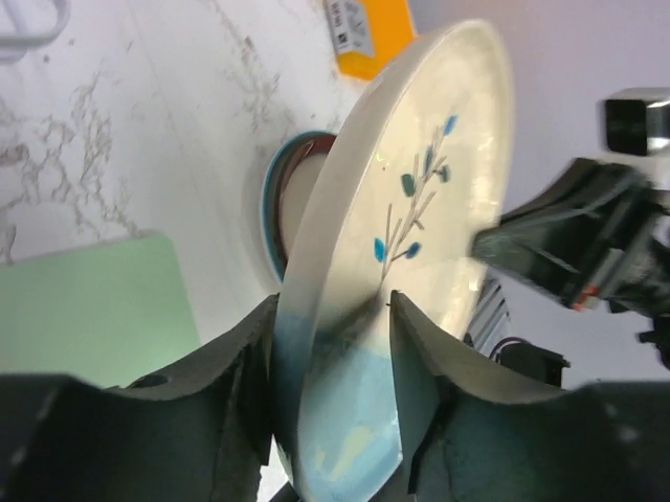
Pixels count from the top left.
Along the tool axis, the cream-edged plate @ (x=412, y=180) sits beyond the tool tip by 4.8 cm.
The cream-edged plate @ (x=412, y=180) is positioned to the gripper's right.
